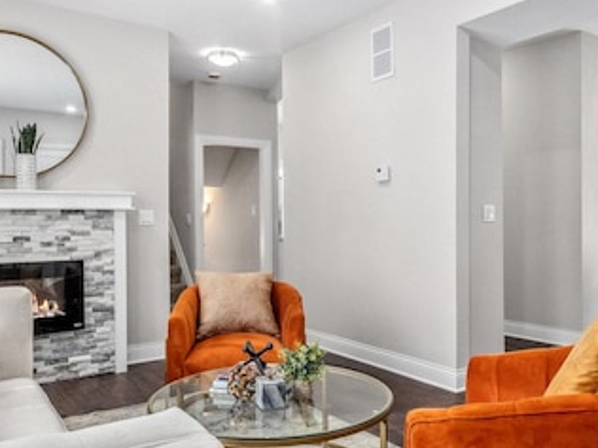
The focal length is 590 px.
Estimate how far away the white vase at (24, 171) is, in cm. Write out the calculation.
Endpoints: (26, 153), (26, 190)
True span ≈ 25.2 cm
Span in pixels = 190 − 153 = 37 px
Depth = focal length × true span ÷ span in pixels = 590 × 25.2 ÷ 37 = 401.8 cm
